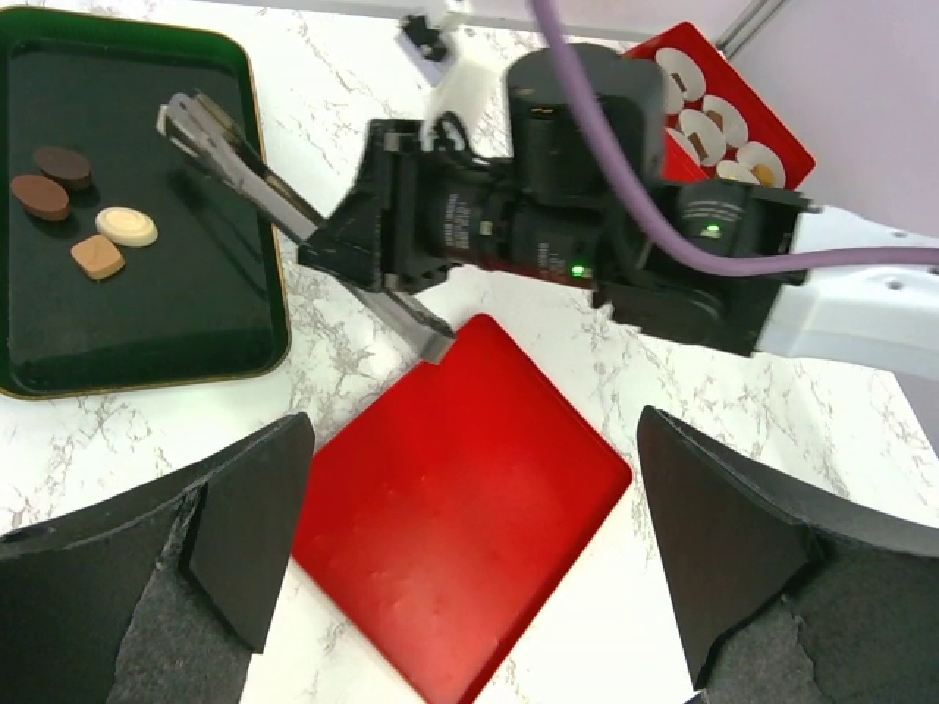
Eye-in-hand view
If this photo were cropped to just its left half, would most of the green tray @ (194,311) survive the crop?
Yes
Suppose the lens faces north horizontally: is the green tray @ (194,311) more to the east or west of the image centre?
West
